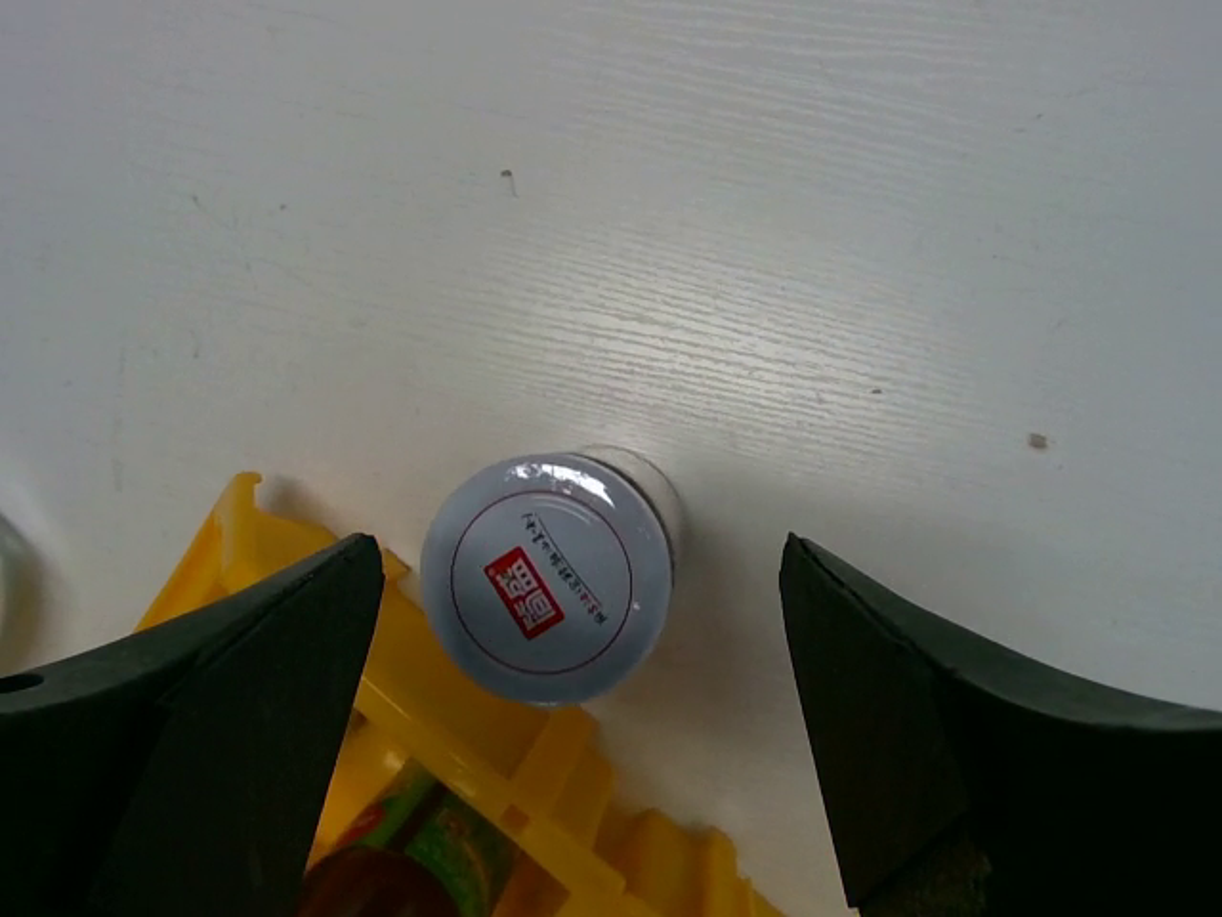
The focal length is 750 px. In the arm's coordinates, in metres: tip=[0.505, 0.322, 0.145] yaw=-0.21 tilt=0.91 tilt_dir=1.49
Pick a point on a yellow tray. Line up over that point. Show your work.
Yellow tray: at (527, 765)
Going straight down, the gripper lands at: (602, 541)
Error right in the image ≈ -0.027 m
Error up in the image ≈ -0.068 m
Image right, in the arm's axes = (cos(yaw), sin(yaw)) = (cos(-0.21), sin(-0.21)) = (0.978, -0.208)
Image up, in the arm's axes = (-sin(yaw), cos(yaw)) = (0.208, 0.978)
Move = error right × image right + error up × image up = -0.027 × (0.978, -0.208) + (-0.068) × (0.208, 0.978) = (-0.041, -0.061) m
New position = tip + move = (0.505, 0.322) + (-0.041, -0.061) = (0.464, 0.261) m
Distance to move = √((-0.041)² + (-0.061)²) = 0.073 m
Lined up before the move (within 0.02 m)? 0.073 ≥ 0.02, so no
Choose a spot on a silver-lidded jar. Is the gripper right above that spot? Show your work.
Silver-lidded jar: at (548, 554)
Going straight down, the gripper lands at: (602, 541)
Error right in the image ≈ -0.013 m
Error up in the image ≈ -0.003 m
Image right, in the arm's axes = (cos(yaw), sin(yaw)) = (cos(-0.21), sin(-0.21)) = (0.978, -0.208)
Image up, in the arm's axes = (-sin(yaw), cos(yaw)) = (0.208, 0.978)
Move = error right × image right + error up × image up = -0.013 × (0.978, -0.208) + (-0.003) × (0.208, 0.978) = (-0.013, 0.000) m
New position = tip + move = (0.505, 0.322) + (-0.013, 0.000) = (0.492, 0.322) m
Distance to move = √((-0.013)² + 0.000²) = 0.013 m
Lined up (within 0.02 m)? 0.013 < 0.02, so yes
